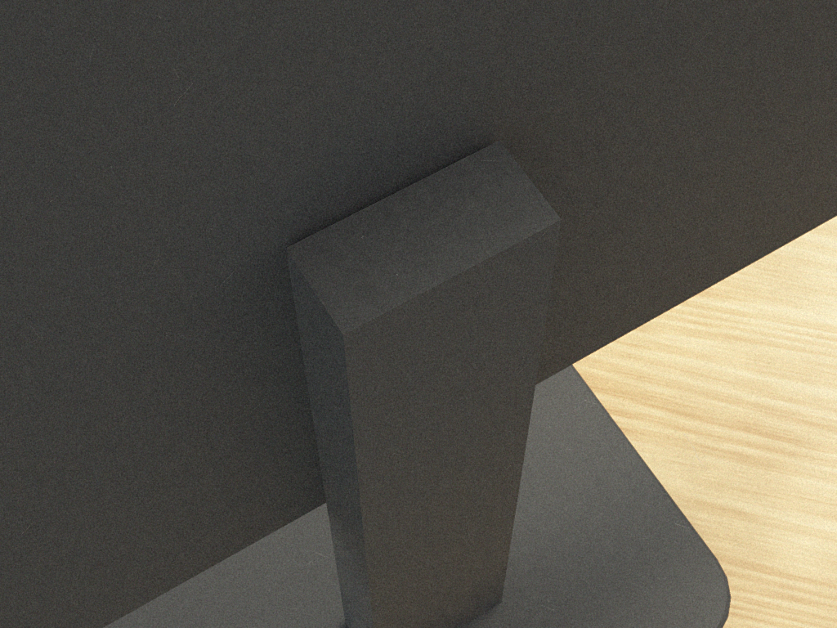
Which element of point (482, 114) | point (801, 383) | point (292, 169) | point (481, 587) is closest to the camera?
point (292, 169)

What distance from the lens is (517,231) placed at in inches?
12.10

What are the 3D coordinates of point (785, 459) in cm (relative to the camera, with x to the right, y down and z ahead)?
(15.2, 6.0, 58.4)

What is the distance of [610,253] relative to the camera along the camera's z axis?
40.8 centimetres

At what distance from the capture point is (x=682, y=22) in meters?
0.326

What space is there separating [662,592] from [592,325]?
151 mm

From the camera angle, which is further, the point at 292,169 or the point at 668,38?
the point at 668,38

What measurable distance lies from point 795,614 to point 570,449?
0.356 feet

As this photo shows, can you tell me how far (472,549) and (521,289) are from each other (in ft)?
0.540

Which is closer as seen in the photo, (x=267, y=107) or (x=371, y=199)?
(x=267, y=107)

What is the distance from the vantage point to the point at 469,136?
0.314 metres

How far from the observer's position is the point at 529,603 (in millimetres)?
544

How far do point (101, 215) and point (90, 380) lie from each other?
2.19 inches

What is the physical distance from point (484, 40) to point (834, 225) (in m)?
0.394

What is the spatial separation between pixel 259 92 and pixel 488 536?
0.240 metres

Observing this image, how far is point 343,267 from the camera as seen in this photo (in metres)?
0.303

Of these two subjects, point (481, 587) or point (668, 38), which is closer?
point (668, 38)

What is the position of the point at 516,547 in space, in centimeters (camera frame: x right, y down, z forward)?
(3.9, 9.2, 55.5)

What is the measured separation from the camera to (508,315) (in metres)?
0.333

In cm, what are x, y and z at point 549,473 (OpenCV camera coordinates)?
(5.3, 6.4, 57.1)

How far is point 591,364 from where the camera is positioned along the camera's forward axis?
23.86 inches

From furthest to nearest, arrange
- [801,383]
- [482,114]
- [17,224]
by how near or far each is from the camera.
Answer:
[801,383]
[482,114]
[17,224]

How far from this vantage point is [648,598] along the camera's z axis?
21.46 inches
